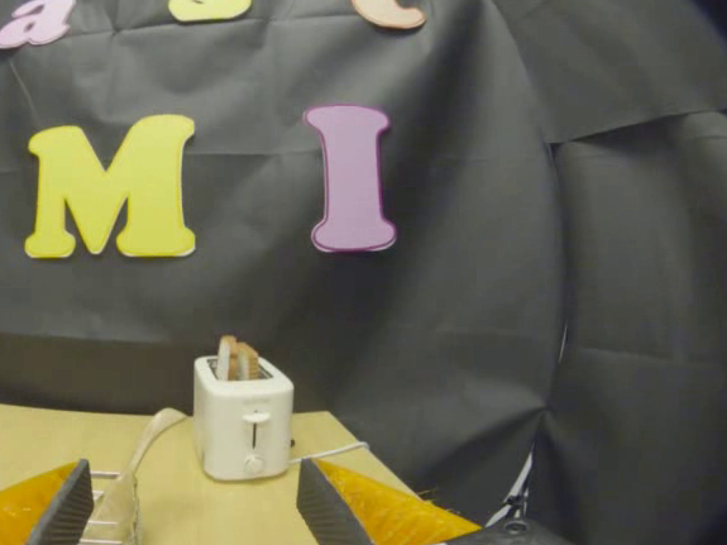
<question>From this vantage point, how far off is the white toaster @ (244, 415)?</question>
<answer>It's about 0.481 m away.</answer>
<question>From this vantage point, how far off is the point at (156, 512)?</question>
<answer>It's about 0.369 m away.</answer>
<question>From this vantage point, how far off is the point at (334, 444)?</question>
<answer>It's about 0.663 m away.</answer>
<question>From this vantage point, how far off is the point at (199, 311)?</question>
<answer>It's about 0.690 m away.</answer>
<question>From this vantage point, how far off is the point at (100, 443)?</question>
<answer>It's about 0.516 m away.</answer>
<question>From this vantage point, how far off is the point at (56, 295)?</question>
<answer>It's about 0.618 m away.</answer>
